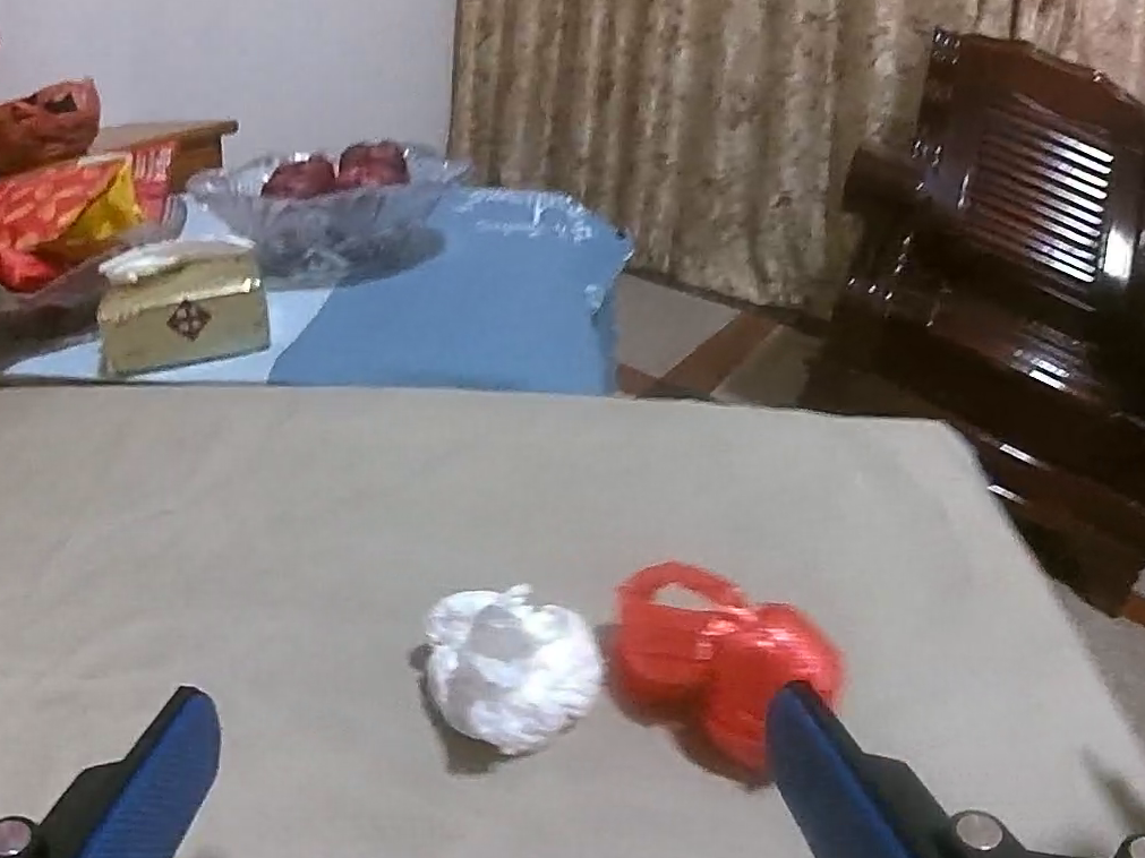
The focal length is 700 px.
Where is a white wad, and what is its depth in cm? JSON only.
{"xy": [513, 669], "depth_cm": 20.4}
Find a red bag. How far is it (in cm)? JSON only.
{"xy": [720, 655], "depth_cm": 21.0}
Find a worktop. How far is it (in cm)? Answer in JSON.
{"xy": [41, 537], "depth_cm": 29.5}
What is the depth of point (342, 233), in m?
0.55
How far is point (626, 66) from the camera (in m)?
1.80
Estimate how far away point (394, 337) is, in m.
0.48
